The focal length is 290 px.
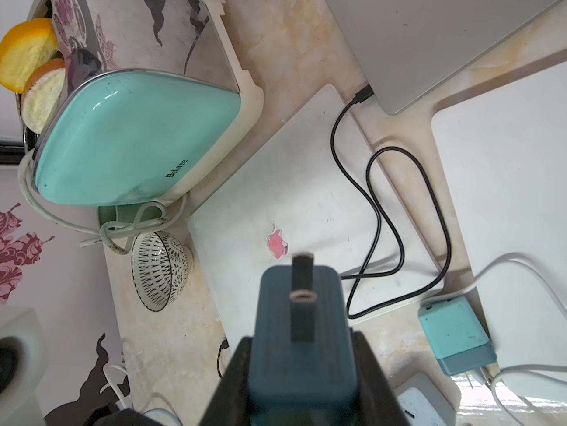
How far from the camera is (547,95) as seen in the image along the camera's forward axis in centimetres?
19.6

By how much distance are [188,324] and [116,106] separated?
0.363m

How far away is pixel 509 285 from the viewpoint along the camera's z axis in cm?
22.1

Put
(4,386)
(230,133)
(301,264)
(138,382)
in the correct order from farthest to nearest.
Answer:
(138,382), (230,133), (4,386), (301,264)

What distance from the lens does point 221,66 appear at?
34.3 cm

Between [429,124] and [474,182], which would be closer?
[474,182]

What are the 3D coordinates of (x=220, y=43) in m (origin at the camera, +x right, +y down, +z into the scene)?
(-0.076, -0.196, 0.352)

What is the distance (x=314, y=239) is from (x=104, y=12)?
0.969 ft

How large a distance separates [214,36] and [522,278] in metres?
0.391

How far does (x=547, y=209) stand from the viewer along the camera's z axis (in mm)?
203

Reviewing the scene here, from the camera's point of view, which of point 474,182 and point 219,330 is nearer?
point 474,182

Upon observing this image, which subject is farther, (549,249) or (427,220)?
(427,220)

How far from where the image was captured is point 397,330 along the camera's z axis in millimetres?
292

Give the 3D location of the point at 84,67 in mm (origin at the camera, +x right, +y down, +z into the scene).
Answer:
(-176, -121, 260)

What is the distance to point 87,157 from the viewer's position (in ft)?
1.039

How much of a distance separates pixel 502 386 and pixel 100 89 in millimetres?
407

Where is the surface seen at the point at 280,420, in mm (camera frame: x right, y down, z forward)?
(0, 44, 71)

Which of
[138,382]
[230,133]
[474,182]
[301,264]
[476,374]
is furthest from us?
[138,382]

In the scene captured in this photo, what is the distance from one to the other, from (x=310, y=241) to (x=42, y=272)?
650mm

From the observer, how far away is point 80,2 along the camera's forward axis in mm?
274

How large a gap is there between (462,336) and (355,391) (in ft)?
0.684

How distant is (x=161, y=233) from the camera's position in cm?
44.8

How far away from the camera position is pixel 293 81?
1.113 feet
